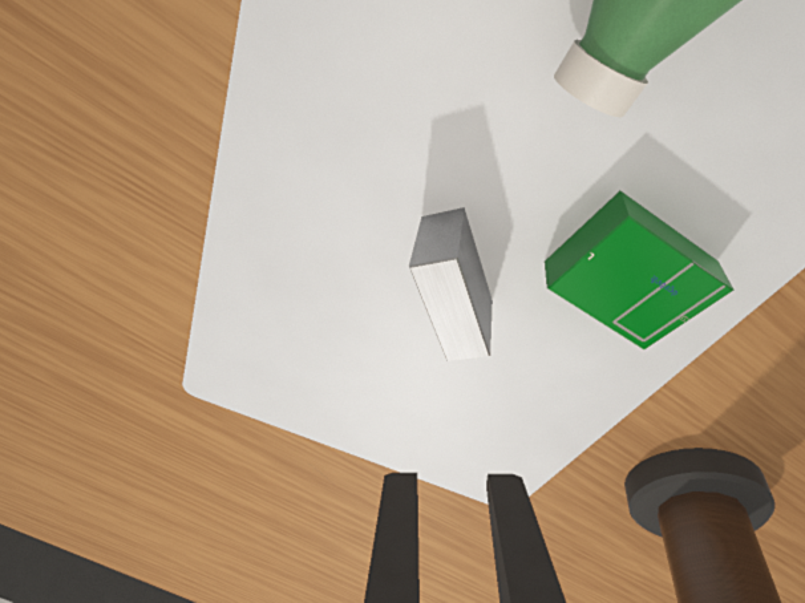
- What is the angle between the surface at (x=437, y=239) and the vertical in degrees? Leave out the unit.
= 0
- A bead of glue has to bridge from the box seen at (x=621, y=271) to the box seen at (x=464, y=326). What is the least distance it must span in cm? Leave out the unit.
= 3
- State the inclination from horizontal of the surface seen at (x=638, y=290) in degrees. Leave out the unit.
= 0
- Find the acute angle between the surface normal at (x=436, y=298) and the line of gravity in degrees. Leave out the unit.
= 0
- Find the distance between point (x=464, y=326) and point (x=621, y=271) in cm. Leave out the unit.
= 8
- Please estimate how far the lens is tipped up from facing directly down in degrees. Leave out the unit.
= 41
